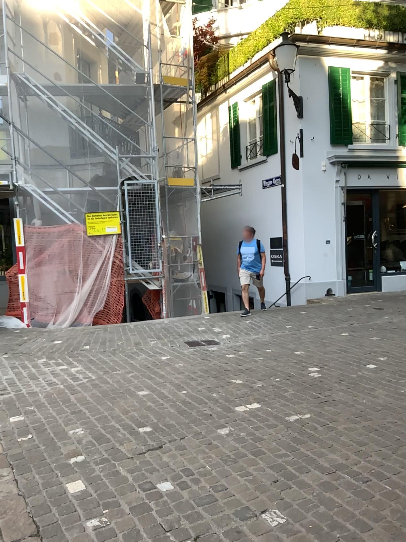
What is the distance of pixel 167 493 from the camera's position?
7.90 feet

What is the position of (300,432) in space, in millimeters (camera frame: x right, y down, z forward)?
(677, 1149, 3109)

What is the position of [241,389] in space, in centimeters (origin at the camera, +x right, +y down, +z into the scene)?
(36, 113, 411)

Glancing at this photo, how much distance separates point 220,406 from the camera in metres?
3.68

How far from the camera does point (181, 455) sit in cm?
284

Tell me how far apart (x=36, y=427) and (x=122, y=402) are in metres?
0.75

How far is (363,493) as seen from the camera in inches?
90.7

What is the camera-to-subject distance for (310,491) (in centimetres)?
236

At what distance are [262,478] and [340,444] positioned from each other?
66 centimetres

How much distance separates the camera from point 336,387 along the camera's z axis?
4.07 meters

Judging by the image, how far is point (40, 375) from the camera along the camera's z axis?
489 centimetres

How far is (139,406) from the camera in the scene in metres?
3.76

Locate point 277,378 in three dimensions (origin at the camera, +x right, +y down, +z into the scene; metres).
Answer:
(0.73, 1.11, 4.41)

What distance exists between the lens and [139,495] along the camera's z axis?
2.40m
